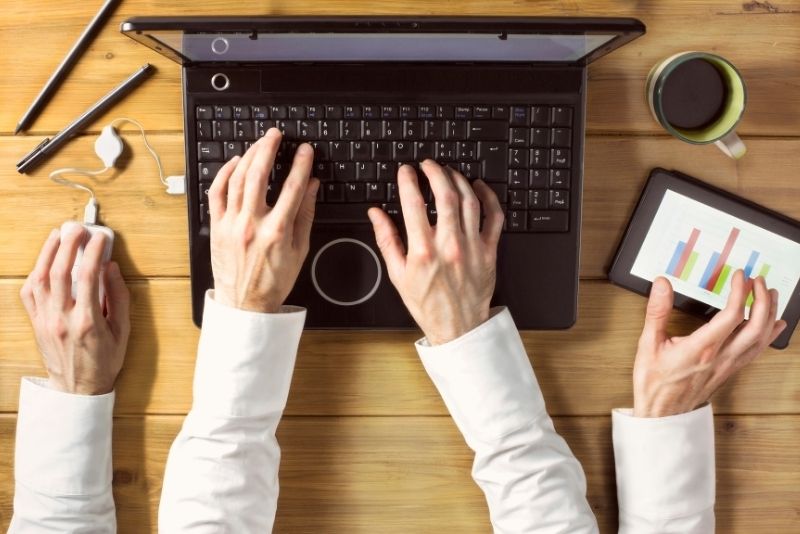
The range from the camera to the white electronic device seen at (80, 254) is 84.2 cm.
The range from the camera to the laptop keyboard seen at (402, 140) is 79.3 cm.
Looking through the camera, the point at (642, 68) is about 84.4 cm away.
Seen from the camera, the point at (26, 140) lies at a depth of 84.4 cm.
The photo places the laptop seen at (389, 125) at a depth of 79.2 cm.
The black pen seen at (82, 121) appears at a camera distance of 83.4 cm.
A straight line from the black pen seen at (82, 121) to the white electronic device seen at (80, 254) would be 12.3 cm long.
